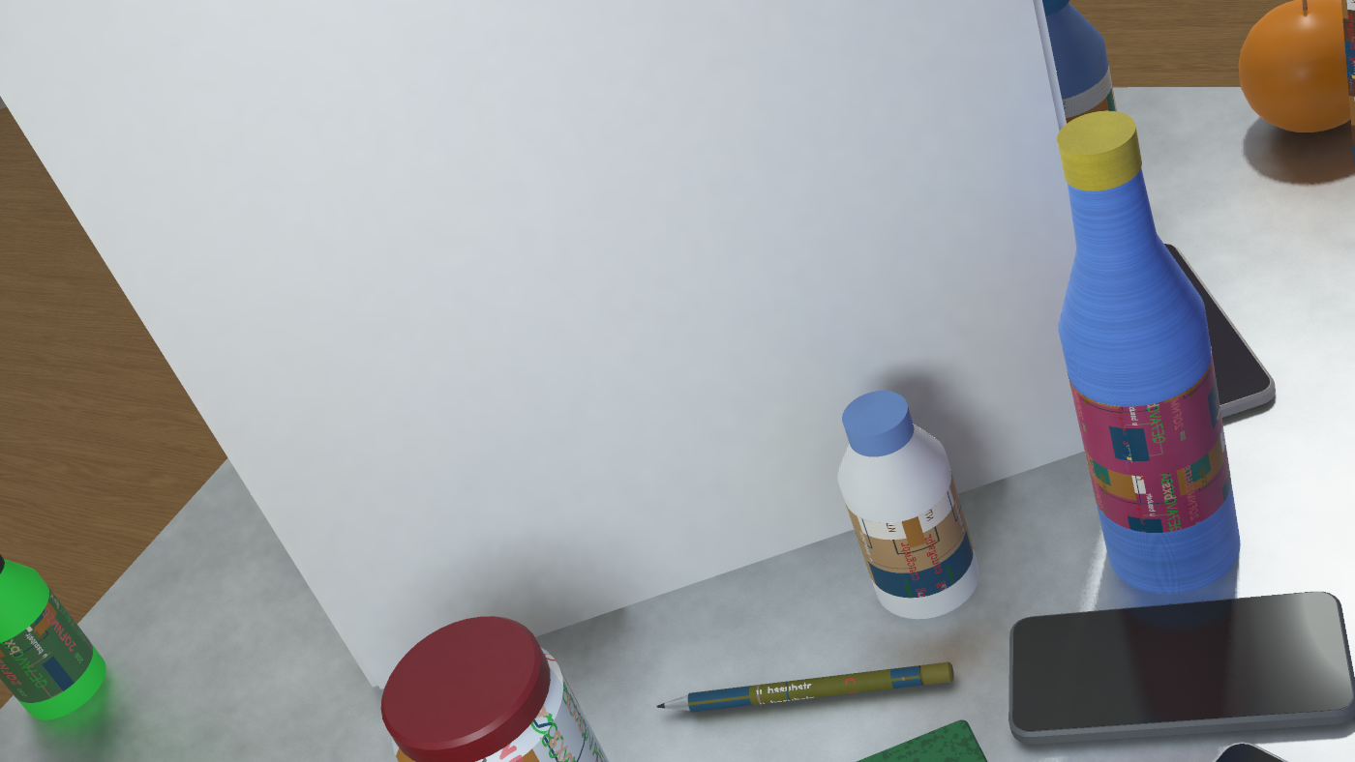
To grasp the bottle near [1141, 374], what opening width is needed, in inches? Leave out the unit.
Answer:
2.3
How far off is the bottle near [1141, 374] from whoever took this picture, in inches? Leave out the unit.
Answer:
27.4
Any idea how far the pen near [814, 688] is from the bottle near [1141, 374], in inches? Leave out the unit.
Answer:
8.3
